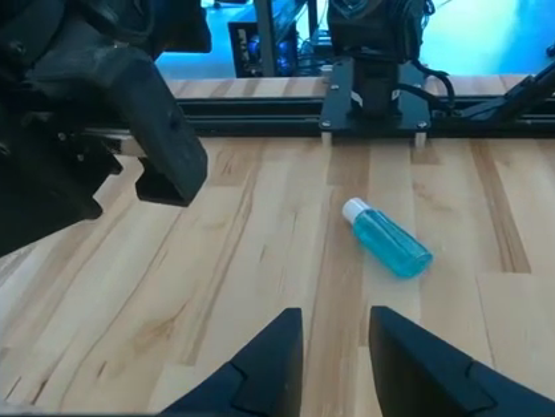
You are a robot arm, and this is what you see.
**If I drew a straight line from the small blue tube @ [405, 256] to the cap @ [355, 206], how long would it be, in cm? Don't use digits.**
seven centimetres

**Could you tell me the width of the small blue tube @ [405, 256], in cm? Don't use digits.**
three centimetres

**camera to the cap @ [355, 206] distance pls
Measure in cm. Don't use digits.**
thirty-eight centimetres

